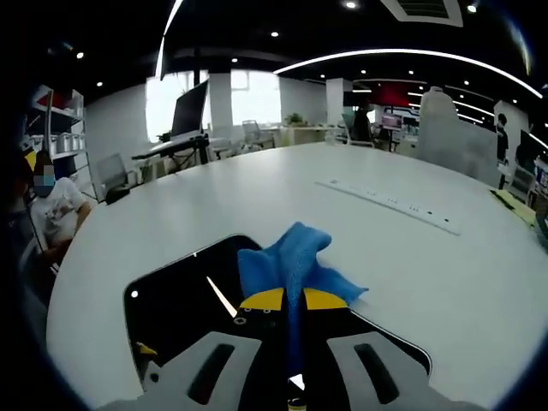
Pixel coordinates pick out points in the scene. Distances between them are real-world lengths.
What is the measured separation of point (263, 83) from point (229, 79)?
103.6 centimetres

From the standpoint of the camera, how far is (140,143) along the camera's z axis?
2.90 m

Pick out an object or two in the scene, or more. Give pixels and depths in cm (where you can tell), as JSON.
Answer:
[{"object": "white table", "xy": [411, 265], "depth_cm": 14.6}, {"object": "mirror", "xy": [184, 304]}, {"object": "blue cloth", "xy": [291, 265], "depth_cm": 12.3}]

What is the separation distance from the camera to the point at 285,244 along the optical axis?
14.8 centimetres

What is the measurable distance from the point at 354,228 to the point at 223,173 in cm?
39.1

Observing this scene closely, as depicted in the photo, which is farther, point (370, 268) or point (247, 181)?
point (247, 181)

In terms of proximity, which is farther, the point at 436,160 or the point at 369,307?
the point at 436,160

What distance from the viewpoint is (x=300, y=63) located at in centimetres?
348.4

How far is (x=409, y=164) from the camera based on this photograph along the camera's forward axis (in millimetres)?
538

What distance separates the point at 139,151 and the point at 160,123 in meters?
0.79

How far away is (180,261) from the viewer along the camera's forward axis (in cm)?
16.1

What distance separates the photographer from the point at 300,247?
13.5 centimetres

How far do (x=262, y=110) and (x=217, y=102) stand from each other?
53.09 inches

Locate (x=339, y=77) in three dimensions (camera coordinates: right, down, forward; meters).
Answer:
(1.727, -4.311, 4.498)

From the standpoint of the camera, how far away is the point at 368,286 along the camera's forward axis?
13.4cm

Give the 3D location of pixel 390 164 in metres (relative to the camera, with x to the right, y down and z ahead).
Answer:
(0.351, -0.154, 0.520)

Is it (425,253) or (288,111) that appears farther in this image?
(288,111)

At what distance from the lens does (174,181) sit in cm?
45.3
